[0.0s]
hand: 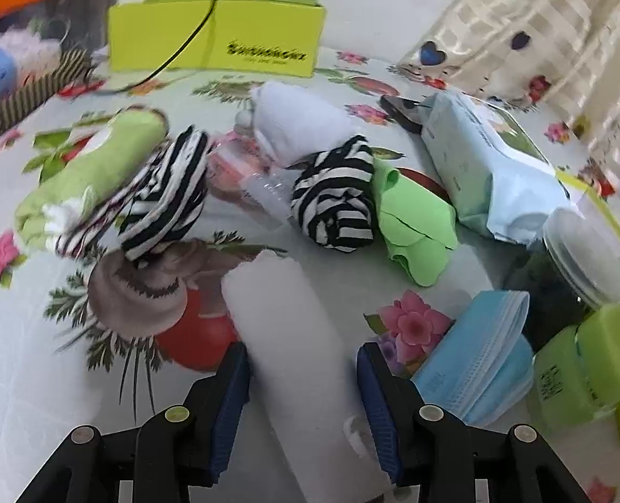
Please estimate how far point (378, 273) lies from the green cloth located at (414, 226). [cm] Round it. 4
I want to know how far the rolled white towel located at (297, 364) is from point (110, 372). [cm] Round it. 8
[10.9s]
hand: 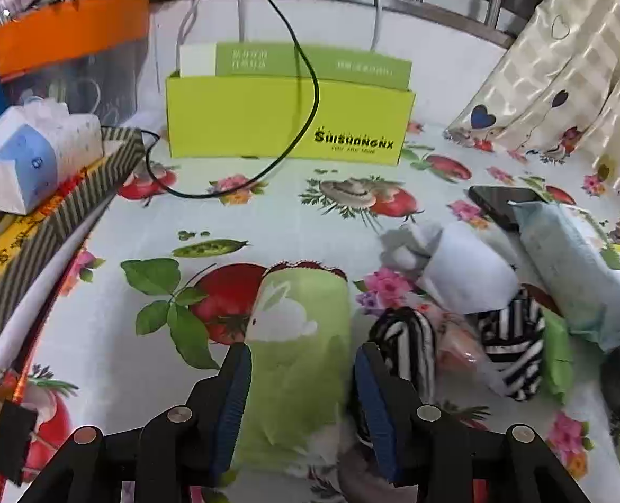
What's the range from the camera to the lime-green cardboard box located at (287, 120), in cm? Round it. 33
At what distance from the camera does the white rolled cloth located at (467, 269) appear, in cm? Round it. 19
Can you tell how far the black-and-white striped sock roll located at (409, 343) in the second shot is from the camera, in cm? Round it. 15
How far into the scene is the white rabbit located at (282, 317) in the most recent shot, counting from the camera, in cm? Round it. 16
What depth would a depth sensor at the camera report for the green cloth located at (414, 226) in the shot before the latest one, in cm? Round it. 19
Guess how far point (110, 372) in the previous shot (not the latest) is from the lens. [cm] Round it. 11
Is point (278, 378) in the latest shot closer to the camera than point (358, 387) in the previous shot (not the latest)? no
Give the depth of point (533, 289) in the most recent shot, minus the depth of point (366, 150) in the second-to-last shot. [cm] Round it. 7
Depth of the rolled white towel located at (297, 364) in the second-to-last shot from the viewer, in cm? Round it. 11
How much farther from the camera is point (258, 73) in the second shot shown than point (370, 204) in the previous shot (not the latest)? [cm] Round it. 12
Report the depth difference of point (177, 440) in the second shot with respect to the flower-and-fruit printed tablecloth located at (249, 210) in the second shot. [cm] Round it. -21
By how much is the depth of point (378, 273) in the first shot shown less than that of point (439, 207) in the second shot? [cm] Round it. 15
